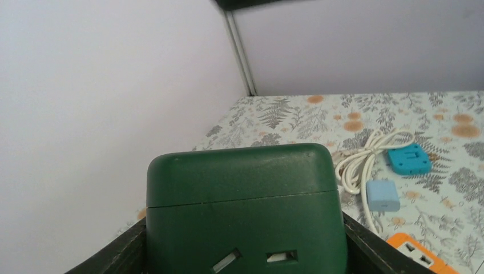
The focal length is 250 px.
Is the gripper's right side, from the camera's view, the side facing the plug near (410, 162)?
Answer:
yes
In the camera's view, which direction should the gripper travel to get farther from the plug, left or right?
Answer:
left
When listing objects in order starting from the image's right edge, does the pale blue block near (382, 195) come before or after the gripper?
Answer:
before
